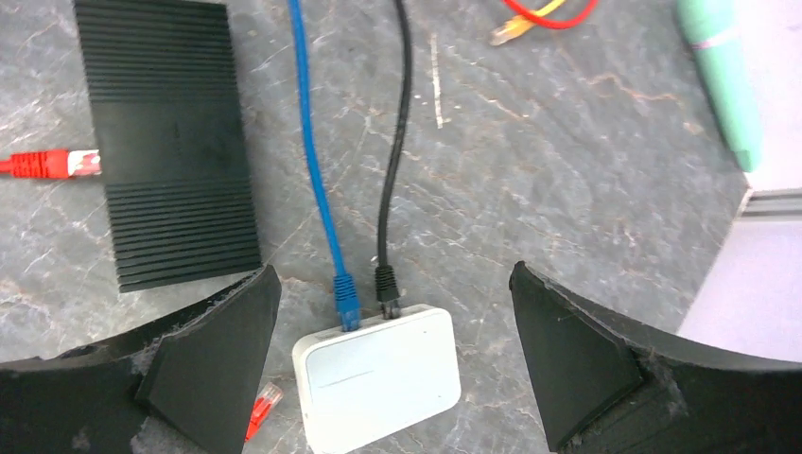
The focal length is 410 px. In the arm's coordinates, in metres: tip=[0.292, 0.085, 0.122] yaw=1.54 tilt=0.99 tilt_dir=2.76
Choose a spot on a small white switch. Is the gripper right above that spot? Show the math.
Small white switch: pixel (379, 379)
Spot straight below the gripper: (308, 258)
Gap right in the image ≈ 0.038 m
Gap up in the image ≈ -0.074 m
Image right, in the arm's axes = (cos(yaw), sin(yaw)) = (cos(1.54), sin(1.54)) = (0.031, 1.000)
Image up, in the arm's axes = (-sin(yaw), cos(yaw)) = (-1.000, 0.031)
Move = gap right × image right + gap up × image up = 0.038 × (0.031, 1.000) + (-0.074) × (-1.000, 0.031) = (0.075, 0.036) m
New position = tip + move = (0.292, 0.085) + (0.075, 0.036) = (0.367, 0.121) m
Distance to move = √(0.075² + 0.036²) = 0.083 m
Lined up (within 0.02 m)? 0.083 ≥ 0.02, so no
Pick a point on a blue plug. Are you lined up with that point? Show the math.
Blue plug: pixel (345, 292)
Spot straight below the gripper: (308, 258)
Gap right in the image ≈ 0.019 m
Gap up in the image ≈ -0.020 m
Image right, in the arm's axes = (cos(yaw), sin(yaw)) = (cos(1.54), sin(1.54)) = (0.031, 1.000)
Image up, in the arm's axes = (-sin(yaw), cos(yaw)) = (-1.000, 0.031)
Move = gap right × image right + gap up × image up = 0.019 × (0.031, 1.000) + (-0.020) × (-1.000, 0.031) = (0.021, 0.018) m
New position = tip + move = (0.292, 0.085) + (0.021, 0.018) = (0.313, 0.103) m
Distance to move = √(0.021² + 0.018²) = 0.028 m
Lined up (within 0.02 m)? 0.028 ≥ 0.02, so no
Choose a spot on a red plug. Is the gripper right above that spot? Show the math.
Red plug: pixel (53, 164)
Spot straight below the gripper: (308, 258)
Gap right in the image ≈ -0.124 m
Gap up in the image ≈ 0.047 m
Image right, in the arm's axes = (cos(yaw), sin(yaw)) = (cos(1.54), sin(1.54)) = (0.031, 1.000)
Image up, in the arm's axes = (-sin(yaw), cos(yaw)) = (-1.000, 0.031)
Move = gap right × image right + gap up × image up = -0.124 × (0.031, 1.000) + 0.047 × (-1.000, 0.031) = (-0.051, -0.123) m
New position = tip + move = (0.292, 0.085) + (-0.051, -0.123) = (0.241, -0.038) m
Distance to move = √((-0.051)² + (-0.123)²) = 0.133 m
Lined up (within 0.02 m)? 0.133 ≥ 0.02, so no
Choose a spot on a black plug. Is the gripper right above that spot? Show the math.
Black plug: pixel (385, 282)
Spot straight below the gripper: (308, 258)
Gap right in the image ≈ 0.048 m
Gap up in the image ≈ -0.016 m
Image right, in the arm's axes = (cos(yaw), sin(yaw)) = (cos(1.54), sin(1.54)) = (0.031, 1.000)
Image up, in the arm's axes = (-sin(yaw), cos(yaw)) = (-1.000, 0.031)
Move = gap right × image right + gap up × image up = 0.048 × (0.031, 1.000) + (-0.016) × (-1.000, 0.031) = (0.017, 0.048) m
New position = tip + move = (0.292, 0.085) + (0.017, 0.048) = (0.309, 0.133) m
Distance to move = √(0.017² + 0.048²) = 0.051 m
Lined up (within 0.02 m)? 0.051 ≥ 0.02, so no
